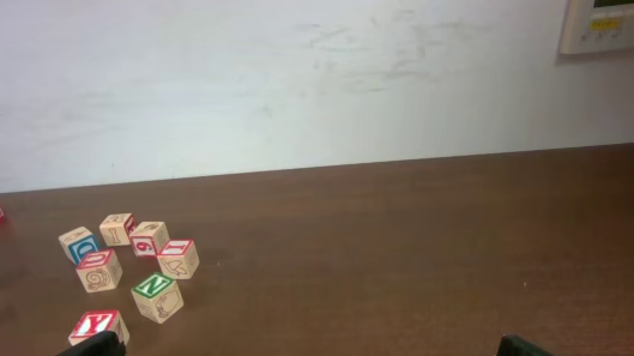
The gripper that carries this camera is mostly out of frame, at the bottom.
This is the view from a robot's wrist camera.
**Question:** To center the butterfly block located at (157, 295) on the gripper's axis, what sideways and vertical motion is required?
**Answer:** 5.3 inches to the left, then 5.5 inches down

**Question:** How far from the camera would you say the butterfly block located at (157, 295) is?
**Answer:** 13.5 inches

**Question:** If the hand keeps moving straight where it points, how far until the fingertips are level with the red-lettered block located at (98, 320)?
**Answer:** 7.1 inches

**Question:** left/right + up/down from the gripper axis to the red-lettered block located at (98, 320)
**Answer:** 6.8 inches to the left, then 5.7 inches down

